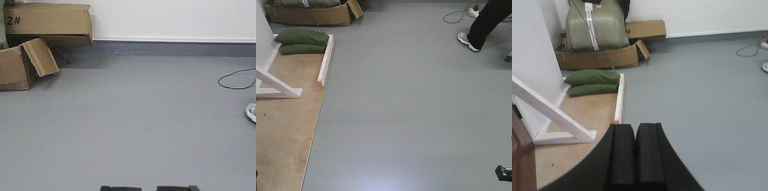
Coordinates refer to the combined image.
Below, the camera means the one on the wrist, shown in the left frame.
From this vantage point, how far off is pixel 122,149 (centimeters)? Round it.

172 cm.

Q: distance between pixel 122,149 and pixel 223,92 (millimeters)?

820 mm.

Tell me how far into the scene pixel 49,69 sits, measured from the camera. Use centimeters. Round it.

230 cm.

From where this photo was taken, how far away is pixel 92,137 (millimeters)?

1811 mm.

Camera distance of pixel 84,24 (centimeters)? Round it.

234 cm.

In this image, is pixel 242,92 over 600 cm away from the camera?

No.

